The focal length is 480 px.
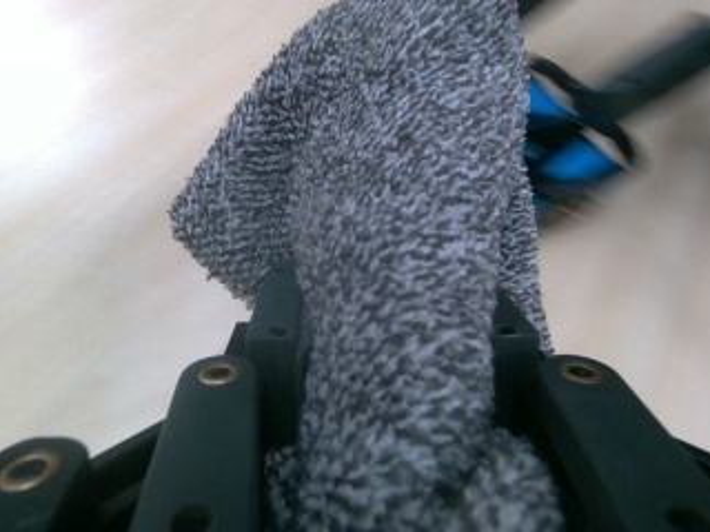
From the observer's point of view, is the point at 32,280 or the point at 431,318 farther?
the point at 32,280

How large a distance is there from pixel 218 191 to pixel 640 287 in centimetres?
17.9

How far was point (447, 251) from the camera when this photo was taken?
0.223ft

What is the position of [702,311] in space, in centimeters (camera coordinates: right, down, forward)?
(13.9, 1.8, 20.1)

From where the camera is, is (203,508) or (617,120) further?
(617,120)

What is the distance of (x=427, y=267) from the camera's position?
6.7cm

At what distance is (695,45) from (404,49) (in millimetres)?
168

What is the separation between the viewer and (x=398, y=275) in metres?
0.067

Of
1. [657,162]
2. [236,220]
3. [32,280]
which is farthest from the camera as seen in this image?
[657,162]

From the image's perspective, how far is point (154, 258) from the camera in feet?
0.545

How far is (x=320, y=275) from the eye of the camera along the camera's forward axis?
7.5 centimetres

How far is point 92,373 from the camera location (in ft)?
0.471

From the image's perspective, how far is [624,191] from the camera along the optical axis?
0.745ft

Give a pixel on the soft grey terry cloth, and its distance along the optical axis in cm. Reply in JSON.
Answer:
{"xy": [400, 222], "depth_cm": 7.0}

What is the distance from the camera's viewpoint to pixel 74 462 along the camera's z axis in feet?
0.176

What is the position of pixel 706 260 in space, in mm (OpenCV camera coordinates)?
(151, -2, 215)

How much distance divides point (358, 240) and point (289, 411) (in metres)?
0.028
